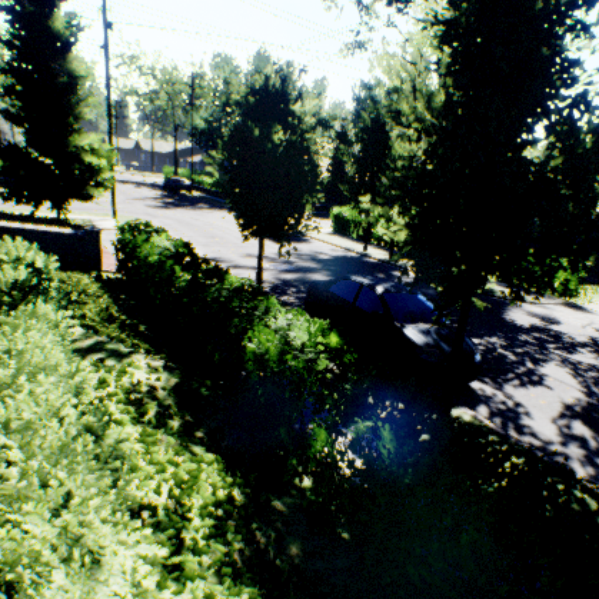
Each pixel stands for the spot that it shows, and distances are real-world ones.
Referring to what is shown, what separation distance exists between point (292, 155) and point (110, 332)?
6855mm

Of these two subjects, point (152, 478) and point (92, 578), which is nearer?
point (92, 578)

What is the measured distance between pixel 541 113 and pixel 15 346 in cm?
769

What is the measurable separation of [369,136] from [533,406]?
18.6m

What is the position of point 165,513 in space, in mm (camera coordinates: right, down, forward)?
(-1142, 1880, 3992)

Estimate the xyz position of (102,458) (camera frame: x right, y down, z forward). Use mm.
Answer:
(-1292, 1076, 3151)

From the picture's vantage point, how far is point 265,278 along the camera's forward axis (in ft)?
56.9

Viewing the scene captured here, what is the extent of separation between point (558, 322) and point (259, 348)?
42.9 feet

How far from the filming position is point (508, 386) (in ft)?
30.7

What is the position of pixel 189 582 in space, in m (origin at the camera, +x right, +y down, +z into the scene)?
(-0.82, 2.16, 3.42)

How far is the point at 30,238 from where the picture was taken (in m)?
14.3

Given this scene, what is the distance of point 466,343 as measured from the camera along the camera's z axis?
29.5ft

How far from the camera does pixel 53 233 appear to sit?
14574 mm

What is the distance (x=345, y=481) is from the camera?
447cm

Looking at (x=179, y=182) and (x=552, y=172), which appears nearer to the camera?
(x=552, y=172)

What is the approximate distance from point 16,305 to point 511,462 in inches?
229

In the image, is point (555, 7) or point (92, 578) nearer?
point (92, 578)

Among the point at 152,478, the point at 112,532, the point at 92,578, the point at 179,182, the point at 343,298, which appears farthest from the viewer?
the point at 179,182

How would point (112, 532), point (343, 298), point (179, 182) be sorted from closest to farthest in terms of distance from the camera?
point (112, 532) < point (343, 298) < point (179, 182)

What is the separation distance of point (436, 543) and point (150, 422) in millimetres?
3734

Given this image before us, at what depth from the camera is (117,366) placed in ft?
22.6

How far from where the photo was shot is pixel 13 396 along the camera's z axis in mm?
3674

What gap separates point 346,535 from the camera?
490 centimetres
